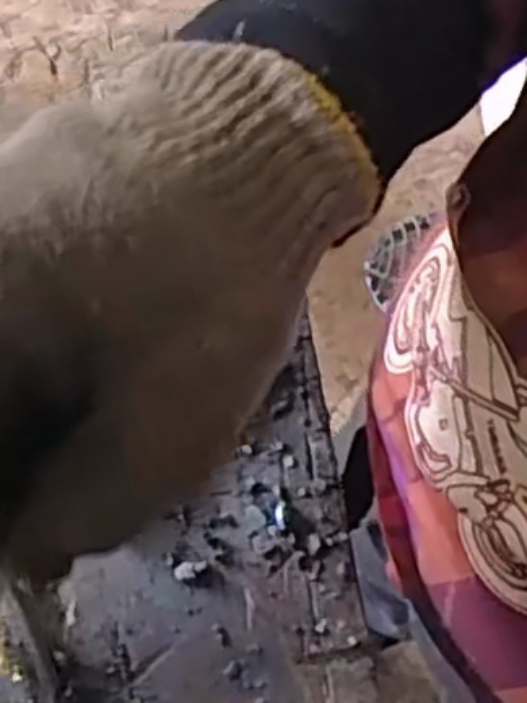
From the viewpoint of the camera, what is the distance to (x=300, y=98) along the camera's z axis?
0.205 metres

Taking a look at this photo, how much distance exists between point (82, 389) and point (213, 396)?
0.095 feet

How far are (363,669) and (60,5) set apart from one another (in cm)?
174.7

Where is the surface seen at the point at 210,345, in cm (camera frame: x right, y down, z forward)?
(-1.2, -0.2, 19.7)

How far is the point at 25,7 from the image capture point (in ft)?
5.741

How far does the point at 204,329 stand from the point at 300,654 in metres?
0.131

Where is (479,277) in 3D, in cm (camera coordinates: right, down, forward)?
(5.8, -2.1, 26.3)

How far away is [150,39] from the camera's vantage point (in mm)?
1694

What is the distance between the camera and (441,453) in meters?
0.276

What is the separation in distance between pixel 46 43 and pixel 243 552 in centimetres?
159.6

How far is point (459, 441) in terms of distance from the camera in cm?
27.1

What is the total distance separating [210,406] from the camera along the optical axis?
0.663 ft

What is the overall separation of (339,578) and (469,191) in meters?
0.123

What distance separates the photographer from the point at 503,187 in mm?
269

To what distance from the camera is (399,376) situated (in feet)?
1.000

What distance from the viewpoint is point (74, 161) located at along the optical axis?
190 mm

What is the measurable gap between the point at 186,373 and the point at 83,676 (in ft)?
0.417

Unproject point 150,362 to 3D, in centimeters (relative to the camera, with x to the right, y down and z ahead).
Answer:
(-2.4, 0.2, 19.1)
